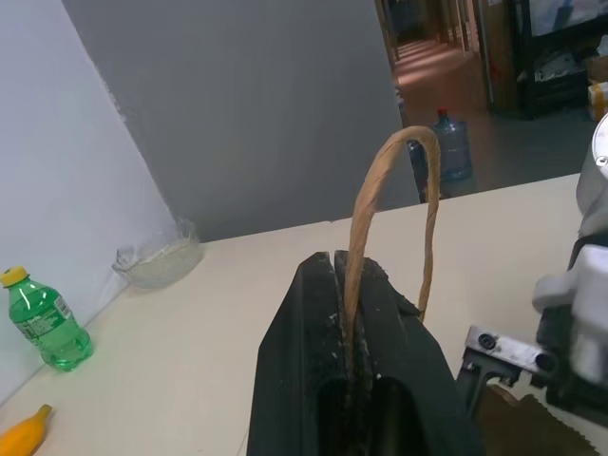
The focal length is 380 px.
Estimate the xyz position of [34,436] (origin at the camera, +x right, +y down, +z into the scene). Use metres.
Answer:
(-0.297, 0.228, 0.407)

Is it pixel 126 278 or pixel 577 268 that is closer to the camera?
pixel 577 268

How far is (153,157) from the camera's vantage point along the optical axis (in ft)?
2.633

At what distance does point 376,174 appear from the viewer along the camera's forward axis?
0.235 feet

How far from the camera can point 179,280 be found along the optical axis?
2.209 feet

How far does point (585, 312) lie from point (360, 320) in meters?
0.108

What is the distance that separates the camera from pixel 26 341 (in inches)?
21.83

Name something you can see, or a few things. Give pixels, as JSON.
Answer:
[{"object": "cord handle", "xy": [389, 190]}]

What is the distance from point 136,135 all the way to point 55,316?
0.419 m

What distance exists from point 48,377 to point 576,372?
0.640 meters

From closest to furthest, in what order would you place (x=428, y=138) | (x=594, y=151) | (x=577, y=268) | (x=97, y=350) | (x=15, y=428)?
(x=428, y=138) < (x=577, y=268) < (x=594, y=151) < (x=15, y=428) < (x=97, y=350)

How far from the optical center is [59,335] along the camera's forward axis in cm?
52.0

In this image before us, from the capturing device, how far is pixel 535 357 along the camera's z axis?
0.149 metres

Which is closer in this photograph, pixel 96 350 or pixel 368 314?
pixel 368 314

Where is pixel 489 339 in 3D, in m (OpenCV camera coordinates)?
(0.078, 0.046, 0.156)

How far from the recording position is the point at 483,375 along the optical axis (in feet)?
0.506

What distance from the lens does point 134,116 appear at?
76.6 cm

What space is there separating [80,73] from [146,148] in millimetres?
178
